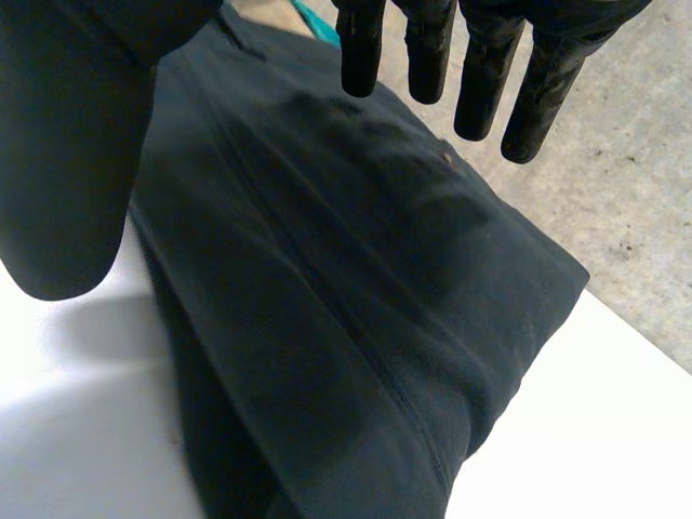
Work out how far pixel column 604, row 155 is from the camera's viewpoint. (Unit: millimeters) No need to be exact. 575
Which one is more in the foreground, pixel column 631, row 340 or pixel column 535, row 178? pixel column 631, row 340
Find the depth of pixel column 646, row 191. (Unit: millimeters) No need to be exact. 552
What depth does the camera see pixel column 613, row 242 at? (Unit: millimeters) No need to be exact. 577
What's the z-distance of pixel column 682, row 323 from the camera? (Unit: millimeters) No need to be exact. 541
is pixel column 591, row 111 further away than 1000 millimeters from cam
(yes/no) No
